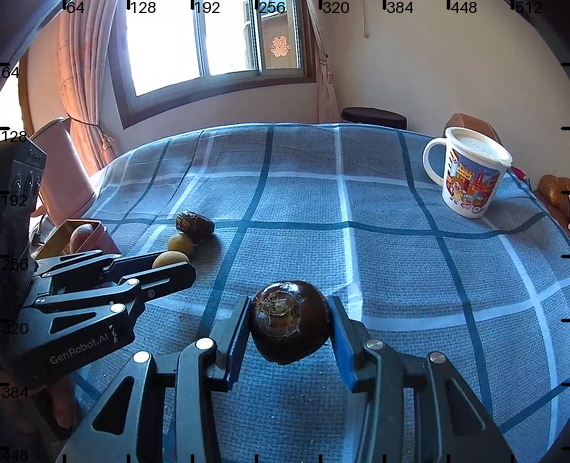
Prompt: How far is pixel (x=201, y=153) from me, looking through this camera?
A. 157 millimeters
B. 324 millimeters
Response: B

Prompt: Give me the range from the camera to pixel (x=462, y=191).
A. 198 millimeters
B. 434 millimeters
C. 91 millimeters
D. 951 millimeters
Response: A

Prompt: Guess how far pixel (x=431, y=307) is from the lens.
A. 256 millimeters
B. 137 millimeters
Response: B

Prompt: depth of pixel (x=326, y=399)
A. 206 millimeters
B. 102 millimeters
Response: B

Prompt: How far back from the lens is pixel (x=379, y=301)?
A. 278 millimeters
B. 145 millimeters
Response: B

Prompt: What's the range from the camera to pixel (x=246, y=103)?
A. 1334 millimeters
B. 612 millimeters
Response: A

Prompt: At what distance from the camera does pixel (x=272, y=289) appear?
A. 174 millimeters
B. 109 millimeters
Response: B

